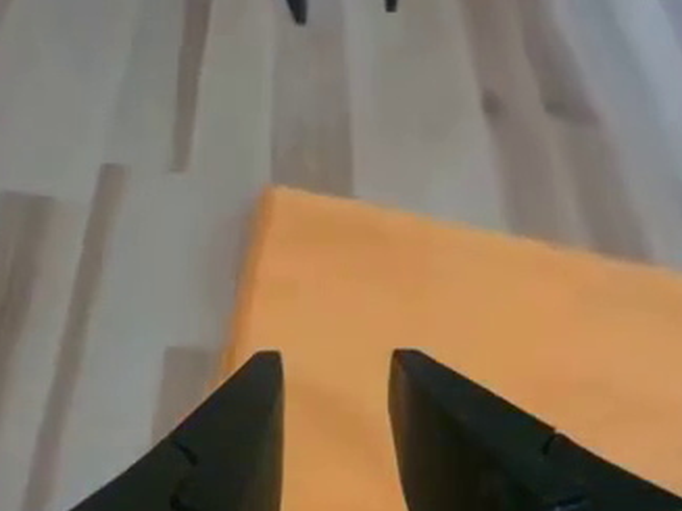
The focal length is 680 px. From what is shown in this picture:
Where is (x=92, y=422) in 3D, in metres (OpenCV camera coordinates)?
(-0.100, 0.067, 0.264)

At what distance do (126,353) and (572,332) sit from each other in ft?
0.713

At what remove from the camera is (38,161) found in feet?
1.088

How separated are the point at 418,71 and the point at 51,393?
11.94 inches

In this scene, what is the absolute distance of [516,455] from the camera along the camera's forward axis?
0.071 m

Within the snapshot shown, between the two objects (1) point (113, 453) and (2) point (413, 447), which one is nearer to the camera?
(2) point (413, 447)

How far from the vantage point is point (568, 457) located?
7.1cm

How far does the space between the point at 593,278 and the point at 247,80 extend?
225 millimetres

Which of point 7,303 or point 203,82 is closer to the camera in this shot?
point 7,303

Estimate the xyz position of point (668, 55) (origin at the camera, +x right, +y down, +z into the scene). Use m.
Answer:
(0.241, -0.149, 0.528)

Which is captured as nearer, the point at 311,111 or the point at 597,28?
the point at 311,111

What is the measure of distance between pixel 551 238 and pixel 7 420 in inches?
11.38

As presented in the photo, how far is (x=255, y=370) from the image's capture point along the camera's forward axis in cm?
9.6

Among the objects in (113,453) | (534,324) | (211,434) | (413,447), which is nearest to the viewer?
(211,434)

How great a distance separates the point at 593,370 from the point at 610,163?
0.509ft

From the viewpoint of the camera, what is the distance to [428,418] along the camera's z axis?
8.8 centimetres

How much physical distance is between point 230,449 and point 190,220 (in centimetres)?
27.4

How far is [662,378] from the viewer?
1.140ft

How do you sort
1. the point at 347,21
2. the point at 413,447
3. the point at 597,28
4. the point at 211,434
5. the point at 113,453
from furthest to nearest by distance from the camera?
1. the point at 597,28
2. the point at 347,21
3. the point at 113,453
4. the point at 413,447
5. the point at 211,434

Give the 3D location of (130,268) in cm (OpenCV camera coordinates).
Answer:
(-9.9, 0.6, 31.0)

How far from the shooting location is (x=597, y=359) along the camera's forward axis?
344 mm

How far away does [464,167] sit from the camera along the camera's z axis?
0.404m

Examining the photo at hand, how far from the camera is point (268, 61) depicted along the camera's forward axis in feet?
1.374
